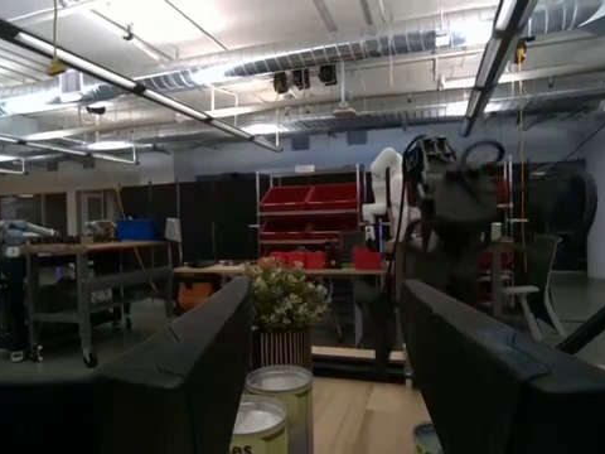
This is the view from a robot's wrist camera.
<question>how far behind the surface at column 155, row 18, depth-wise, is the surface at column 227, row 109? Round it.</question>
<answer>4 ft</answer>
